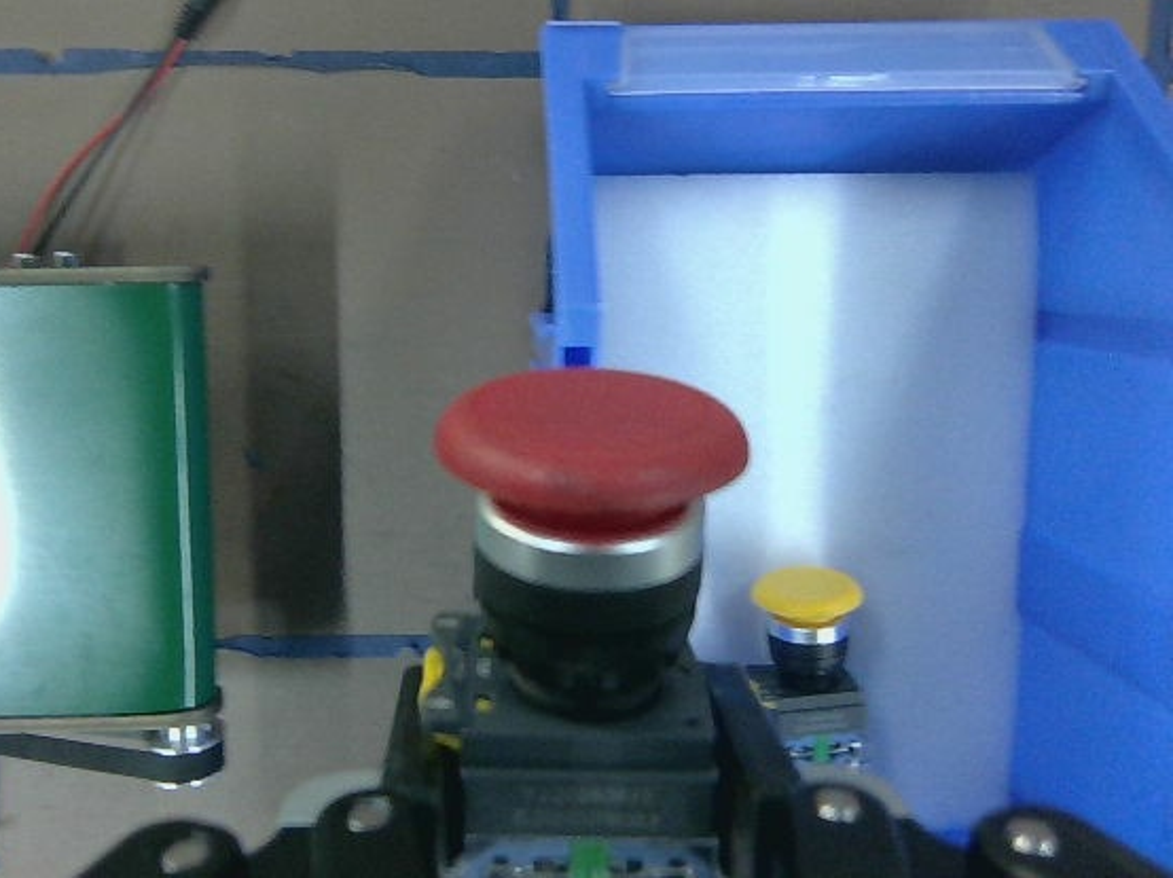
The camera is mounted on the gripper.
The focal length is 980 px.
**Question:** To make the red button near (591, 455) as far from the camera as the yellow button near (807, 597), which way would the red button near (591, 455) need to move, away from the camera or toward the camera?
Options: toward the camera | away from the camera
**Answer:** away from the camera

**Question:** Suppose the red button near (591, 455) is centered in the frame; which way should the camera turn to center the yellow button near (807, 597) instead, right or left?
Options: right | left
**Answer:** right

**Question:** In this photo, which edge of the red button near (591, 455) faces toward the yellow button near (807, 597): right or left?
Options: left | right
**Answer:** right

**Question:** Cutting away the image from the bottom up, is the red button near (591, 455) gone before the yellow button near (807, 597)?
Options: yes | no
**Answer:** no

